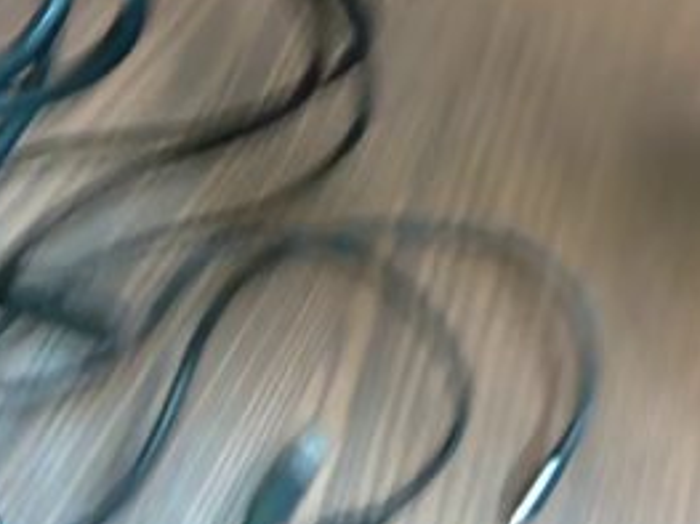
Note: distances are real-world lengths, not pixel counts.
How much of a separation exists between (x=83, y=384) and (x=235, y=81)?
141 millimetres

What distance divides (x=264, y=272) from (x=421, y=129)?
101 mm

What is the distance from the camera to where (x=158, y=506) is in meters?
0.303

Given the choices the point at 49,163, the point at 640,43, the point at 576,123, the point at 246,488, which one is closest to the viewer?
the point at 246,488

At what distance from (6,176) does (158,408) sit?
105 millimetres

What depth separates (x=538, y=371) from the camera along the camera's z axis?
1.163ft

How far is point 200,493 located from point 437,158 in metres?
0.172

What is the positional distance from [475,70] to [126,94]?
0.159 m

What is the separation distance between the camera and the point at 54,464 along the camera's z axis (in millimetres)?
301

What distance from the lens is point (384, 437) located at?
1.080ft

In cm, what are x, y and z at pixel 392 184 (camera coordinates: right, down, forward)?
(1.9, -3.3, 37.2)

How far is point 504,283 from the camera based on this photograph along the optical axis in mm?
366

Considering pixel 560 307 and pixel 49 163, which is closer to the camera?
pixel 49 163

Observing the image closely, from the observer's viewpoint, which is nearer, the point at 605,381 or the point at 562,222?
the point at 605,381

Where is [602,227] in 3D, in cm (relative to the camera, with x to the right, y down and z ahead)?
(11.7, -1.6, 38.9)

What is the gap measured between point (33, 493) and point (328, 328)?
116mm

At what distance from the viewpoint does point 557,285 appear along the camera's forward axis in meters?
0.372

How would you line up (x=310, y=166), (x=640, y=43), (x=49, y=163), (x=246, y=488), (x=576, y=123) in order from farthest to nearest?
1. (x=640, y=43)
2. (x=576, y=123)
3. (x=310, y=166)
4. (x=49, y=163)
5. (x=246, y=488)

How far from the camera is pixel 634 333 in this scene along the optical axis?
1.219 ft

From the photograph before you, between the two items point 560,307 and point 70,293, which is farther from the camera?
point 560,307

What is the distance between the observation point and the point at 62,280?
1.068 ft

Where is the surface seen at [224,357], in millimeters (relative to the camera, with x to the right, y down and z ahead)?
(-45, 35, 328)

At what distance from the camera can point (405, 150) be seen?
38.1 centimetres
